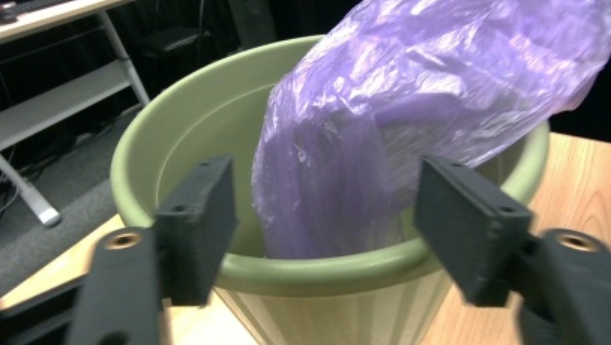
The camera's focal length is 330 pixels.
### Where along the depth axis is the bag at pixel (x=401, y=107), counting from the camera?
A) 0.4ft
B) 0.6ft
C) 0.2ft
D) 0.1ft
A

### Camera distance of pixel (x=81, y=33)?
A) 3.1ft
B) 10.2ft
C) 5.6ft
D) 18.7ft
C

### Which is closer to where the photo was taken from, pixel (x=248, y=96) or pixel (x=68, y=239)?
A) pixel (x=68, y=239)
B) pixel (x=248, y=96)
B

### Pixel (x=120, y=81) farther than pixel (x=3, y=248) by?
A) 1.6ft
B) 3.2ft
A

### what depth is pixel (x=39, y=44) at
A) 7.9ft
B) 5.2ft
B

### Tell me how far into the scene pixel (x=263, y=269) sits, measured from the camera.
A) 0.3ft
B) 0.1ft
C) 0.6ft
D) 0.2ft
A

